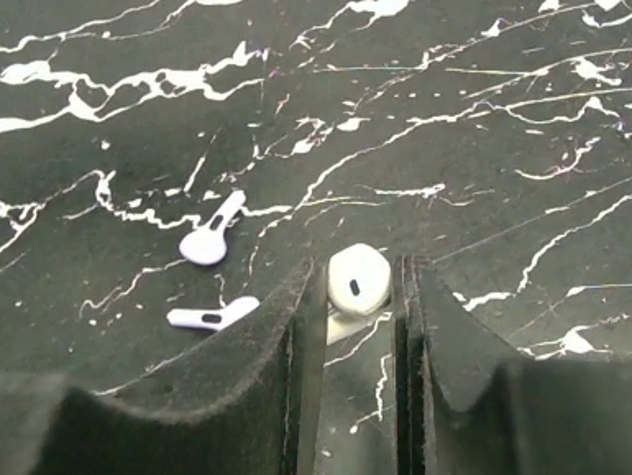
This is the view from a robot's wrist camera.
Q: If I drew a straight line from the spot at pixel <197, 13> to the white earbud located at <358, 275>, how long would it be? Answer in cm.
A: 20.6cm
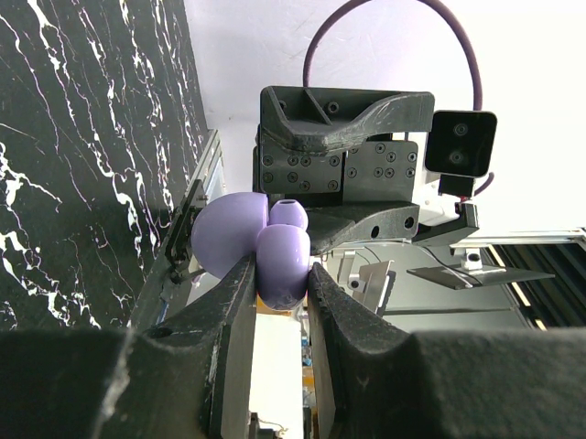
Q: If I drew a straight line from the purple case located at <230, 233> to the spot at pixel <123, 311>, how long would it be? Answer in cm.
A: 28.4cm
